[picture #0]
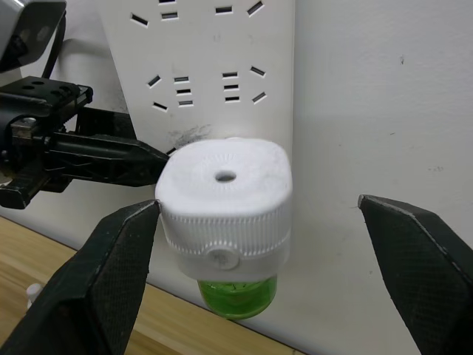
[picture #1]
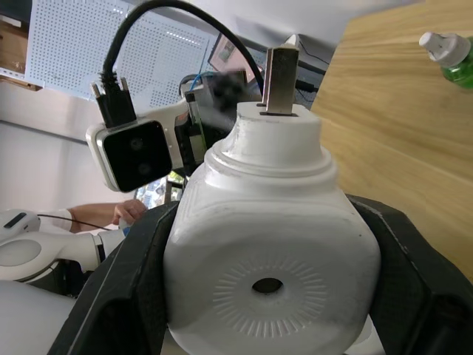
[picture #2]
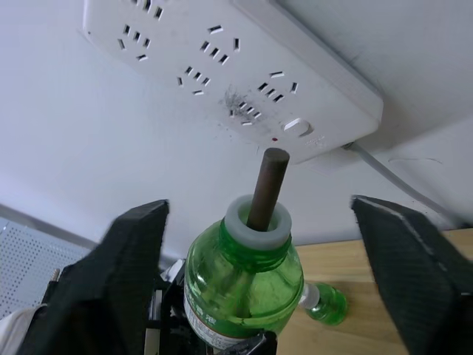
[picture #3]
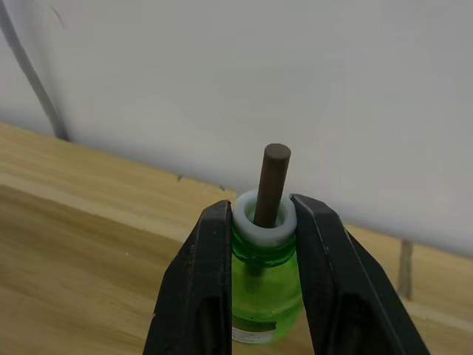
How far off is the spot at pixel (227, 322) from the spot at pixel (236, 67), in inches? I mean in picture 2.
5.7 inches
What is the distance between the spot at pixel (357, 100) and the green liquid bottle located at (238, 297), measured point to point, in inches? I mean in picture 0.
5.2 inches
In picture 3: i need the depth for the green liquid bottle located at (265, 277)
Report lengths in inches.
3.6 inches
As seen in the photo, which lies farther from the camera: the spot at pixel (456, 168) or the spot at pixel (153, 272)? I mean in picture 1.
The spot at pixel (456, 168)
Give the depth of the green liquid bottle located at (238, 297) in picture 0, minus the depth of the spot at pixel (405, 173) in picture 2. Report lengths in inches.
-5.0 inches
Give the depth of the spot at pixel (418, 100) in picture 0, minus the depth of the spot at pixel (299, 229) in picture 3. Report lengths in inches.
3.1 inches
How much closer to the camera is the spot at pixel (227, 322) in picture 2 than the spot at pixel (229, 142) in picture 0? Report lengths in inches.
0.9 inches
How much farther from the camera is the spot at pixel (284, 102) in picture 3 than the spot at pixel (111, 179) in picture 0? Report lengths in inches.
1.0 inches
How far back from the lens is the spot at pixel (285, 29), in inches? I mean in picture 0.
5.0 inches
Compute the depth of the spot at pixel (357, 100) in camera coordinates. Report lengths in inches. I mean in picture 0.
6.9 inches
